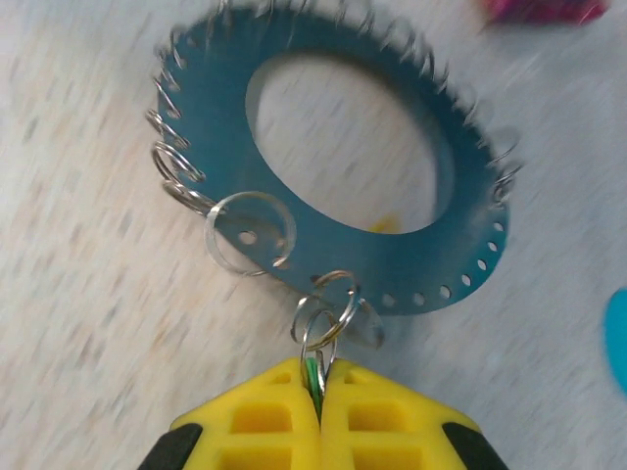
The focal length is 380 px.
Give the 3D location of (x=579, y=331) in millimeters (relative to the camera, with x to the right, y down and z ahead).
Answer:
(157, 55, 225)

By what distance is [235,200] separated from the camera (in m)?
0.135

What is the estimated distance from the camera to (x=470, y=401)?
17.7 cm

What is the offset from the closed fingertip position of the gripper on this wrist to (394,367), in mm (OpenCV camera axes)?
(32, 19, 68)

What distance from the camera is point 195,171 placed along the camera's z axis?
5.17 inches

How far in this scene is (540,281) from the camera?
216mm

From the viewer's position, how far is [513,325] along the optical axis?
0.654 ft

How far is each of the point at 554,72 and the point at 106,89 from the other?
0.279 metres

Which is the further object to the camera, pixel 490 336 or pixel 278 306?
pixel 490 336

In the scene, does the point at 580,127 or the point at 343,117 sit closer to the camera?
the point at 343,117

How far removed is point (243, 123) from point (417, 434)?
0.120 m

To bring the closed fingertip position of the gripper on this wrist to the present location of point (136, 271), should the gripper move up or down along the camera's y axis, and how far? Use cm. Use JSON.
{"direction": "up", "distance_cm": 2.4}

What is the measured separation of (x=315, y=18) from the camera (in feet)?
0.564

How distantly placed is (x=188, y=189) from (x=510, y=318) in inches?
6.74

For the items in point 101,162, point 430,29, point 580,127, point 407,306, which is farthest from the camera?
point 580,127

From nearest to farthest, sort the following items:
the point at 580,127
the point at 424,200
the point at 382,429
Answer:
the point at 382,429 < the point at 424,200 < the point at 580,127

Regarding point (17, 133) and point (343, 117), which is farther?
point (343, 117)

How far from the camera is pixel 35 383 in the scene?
0.105m

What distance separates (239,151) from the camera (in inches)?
5.54

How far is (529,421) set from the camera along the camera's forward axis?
19.3 centimetres

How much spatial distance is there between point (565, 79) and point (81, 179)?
1.003 feet

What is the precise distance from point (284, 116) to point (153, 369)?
0.106 m

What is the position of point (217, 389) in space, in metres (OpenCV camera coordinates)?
(-0.032, 0.050, 0.127)

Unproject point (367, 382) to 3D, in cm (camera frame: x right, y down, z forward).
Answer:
(1.1, 2.9, 7.9)

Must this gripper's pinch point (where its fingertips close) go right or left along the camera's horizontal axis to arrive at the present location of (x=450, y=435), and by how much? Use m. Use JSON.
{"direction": "right", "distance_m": 0.020}

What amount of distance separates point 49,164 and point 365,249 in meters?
0.114

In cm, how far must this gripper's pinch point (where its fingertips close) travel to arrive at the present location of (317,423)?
2.9
